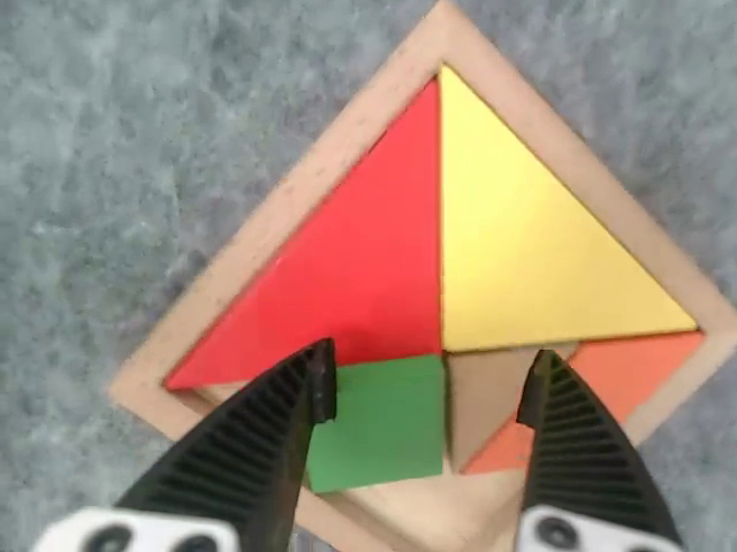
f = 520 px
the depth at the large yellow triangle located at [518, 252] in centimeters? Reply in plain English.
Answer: The z-distance from the camera to the large yellow triangle located at [518, 252] is 13.5 cm.
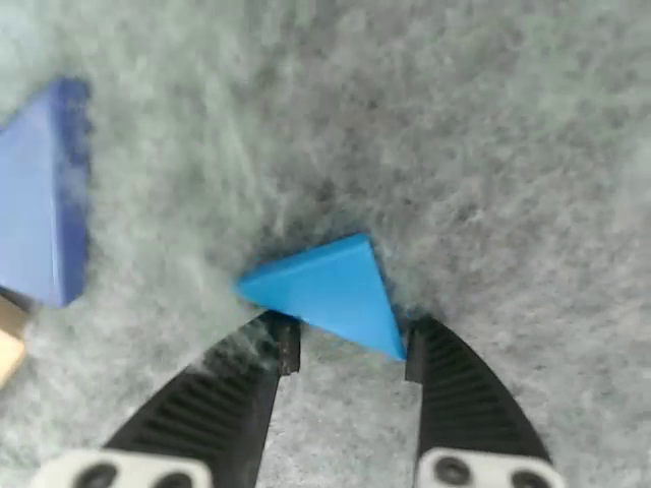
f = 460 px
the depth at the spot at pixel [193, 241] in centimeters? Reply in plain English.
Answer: The z-distance from the camera to the spot at pixel [193, 241] is 11.6 cm.
